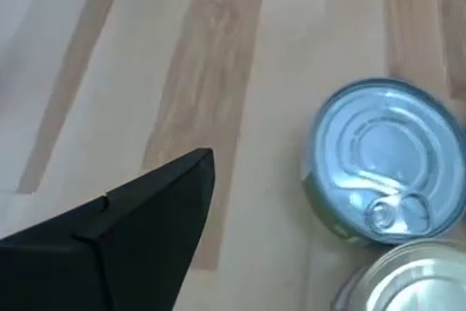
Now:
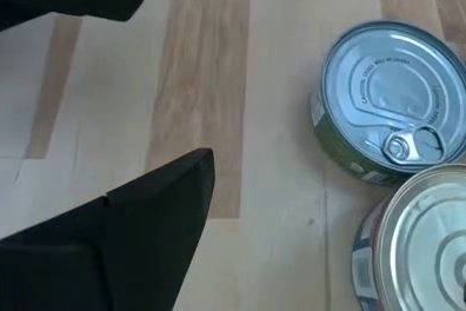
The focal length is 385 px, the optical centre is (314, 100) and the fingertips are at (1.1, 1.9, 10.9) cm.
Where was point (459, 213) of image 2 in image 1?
[439, 294]
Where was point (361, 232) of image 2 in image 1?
[337, 301]
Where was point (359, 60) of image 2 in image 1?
[352, 118]
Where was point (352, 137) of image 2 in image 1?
[335, 199]
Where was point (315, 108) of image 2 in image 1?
[304, 164]
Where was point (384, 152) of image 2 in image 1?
[366, 219]
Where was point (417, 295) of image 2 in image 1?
out of view
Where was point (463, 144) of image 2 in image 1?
[453, 215]
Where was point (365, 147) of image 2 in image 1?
[347, 212]
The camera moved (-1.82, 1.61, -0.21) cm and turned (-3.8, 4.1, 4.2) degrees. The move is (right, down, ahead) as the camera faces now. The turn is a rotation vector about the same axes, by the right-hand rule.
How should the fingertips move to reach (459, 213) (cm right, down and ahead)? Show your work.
Match in image 1: (439, 294)
Lens distortion: small
Corrected for the turn = (439, 294) rotated by (3.8, -4.1, -4.2) degrees = (418, 251)
Disparity in x = 418 - 459 = -41 px
Pixels from centre = 418 - 314 = 104 px
Depth = (focal length · move right - pixels from centre · move ahead) / disparity = (385 · (-1.82) - 104 · (-0.21)) / (-41) = (-700.7 - (-21.84)) / (-41) = -678.86 / (-41) = 16.6 cm
Right of the camera = (x - centre x) · depth / focal length = (459 - 314) · 16.6 / 385 = 6.3 cm
Down from the camera = (y - centre y) · depth / focal length = (213 - 100) · 16.6 / 385 = 4.9 cm
From the fingertips = (right, down, depth) - fingertips = (6.3, 4.9, 16.6) - (1.1, 1.9, 10.9) = (5.2, 3.0, 5.7) cm
If I closed now, would that point be between the fingertips? no
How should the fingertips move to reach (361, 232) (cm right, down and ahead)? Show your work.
Match in image 1: (337, 301)
Lens distortion: small
Corrected for the turn = (337, 301) rotated by (3.8, -4.1, -4.2) degrees = (322, 268)
Disparity in x = 322 - 361 = -39 px
Pixels from centre = 322 - 314 = 8 px
Depth = (focal length · move right - pixels from centre · move ahead) / disparity = (385 · (-1.82) - 8 · (-0.21)) / (-39) = (-700.7 - (-1.68)) / (-39) = -699.02 / (-39) = 17.9 cm
Right of the camera = (x - centre x) · depth / focal length = (361 - 314) · 17.9 / 385 = 2.2 cm
Down from the camera = (y - centre y) · depth / focal length = (232 - 100) · 17.9 / 385 = 6.1 cm
From the fingertips = (right, down, depth) - fingertips = (2.2, 6.1, 17.9) - (1.1, 1.9, 10.9) = (1.1, 4.2, 7.0) cm
If I closed now, would that point be between the fingertips? no
